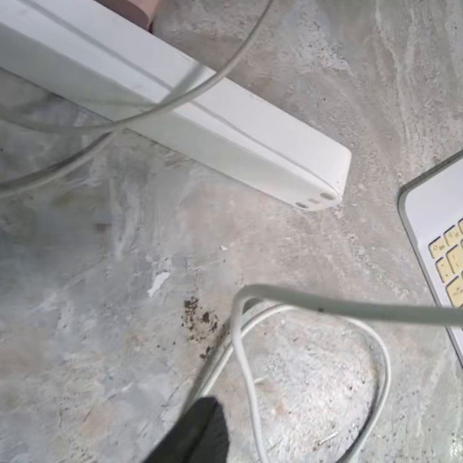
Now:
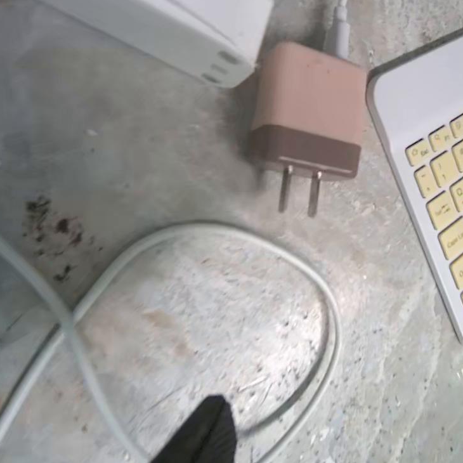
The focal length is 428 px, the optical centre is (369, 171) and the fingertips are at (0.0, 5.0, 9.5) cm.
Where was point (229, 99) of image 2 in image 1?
[309, 218]
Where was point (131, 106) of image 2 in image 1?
[248, 227]
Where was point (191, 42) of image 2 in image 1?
[302, 187]
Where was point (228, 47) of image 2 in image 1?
[328, 190]
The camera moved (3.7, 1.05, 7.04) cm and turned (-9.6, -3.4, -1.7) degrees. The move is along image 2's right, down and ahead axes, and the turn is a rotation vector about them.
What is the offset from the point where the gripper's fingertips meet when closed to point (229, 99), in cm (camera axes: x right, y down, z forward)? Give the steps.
Match in image 1: (309, 218)
Lens distortion: small
Corrected for the turn = (309, 218) rotated by (9.6, 3.4, 1.7) degrees = (335, 145)
Parallax in x = 335 − 229 = 106 px
Pixels from centre = 335 − 369 = -34 px
Depth = (focal length × move right − pixels from centre × move ahead) ÷ parallax = (428 × 3.7 − (-34) × 7.04) ÷ 106 = (1583.6 − (-239.36)) ÷ 106 = 1822.96 ÷ 106 = 17.2 cm
Right of the camera ≈ -5.6 cm
Down from the camera ≈ -2.7 cm
Offset = (right, down, depth) − fingertips = (-5.6, -2.7, 17.2) − (0.0, 5.0, 9.5) = (-5.6, -7.7, 7.7) cm
Between the fingers? no
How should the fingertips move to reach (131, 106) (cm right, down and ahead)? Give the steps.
Match in image 1: (248, 227)
Lens distortion: small
Corrected for the turn = (248, 227) rotated by (9.6, 3.4, 1.7) degrees = (275, 152)
Parallax in x = 275 − 131 = 144 px
Pixels from centre = 275 − 369 = -94 px
Depth = (focal length × move right − pixels from centre × move ahead) ÷ parallax = (428 × 3.7 − (-94) × 7.04) ÷ 144 = (1583.6 − (-661.76)) ÷ 144 = 2245.36 ÷ 144 = 15.6 cm
Right of the camera ≈ -8.7 cm
Down from the camera ≈ -2.2 cm
Offset = (right, down, depth) − fingertips = (-8.7, -2.2, 15.6) − (0.0, 5.0, 9.5) = (-8.7, -7.2, 6.1) cm
Between the fingers? no
